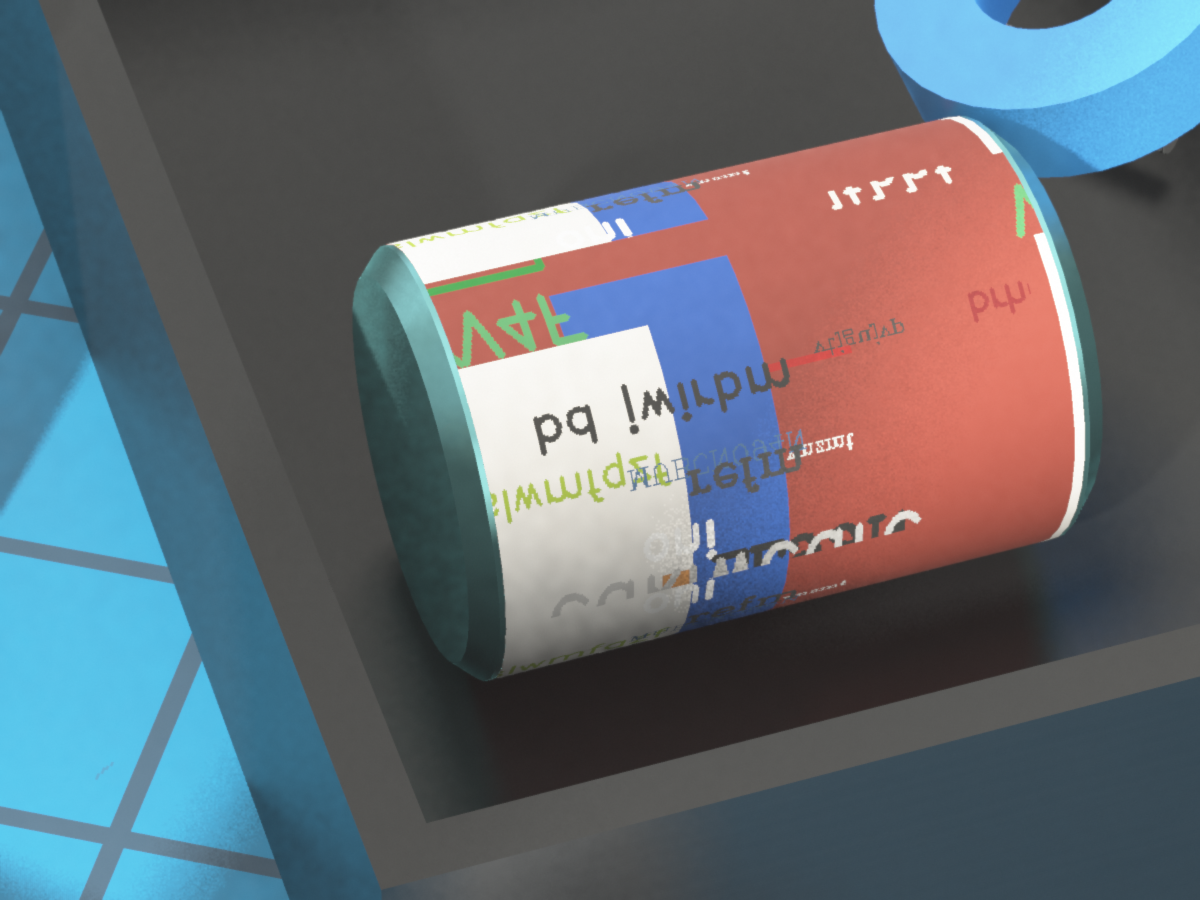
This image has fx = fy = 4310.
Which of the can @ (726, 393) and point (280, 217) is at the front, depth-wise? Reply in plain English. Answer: I'd say the can @ (726, 393).
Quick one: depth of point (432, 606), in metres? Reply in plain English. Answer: Somewhere near 0.722 meters.
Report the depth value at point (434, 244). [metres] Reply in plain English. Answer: Around 0.703 meters.
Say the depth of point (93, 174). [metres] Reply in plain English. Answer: It's roughly 0.727 meters from the lens.
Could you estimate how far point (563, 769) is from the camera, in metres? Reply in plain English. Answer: The camera is 0.716 meters from point (563, 769).
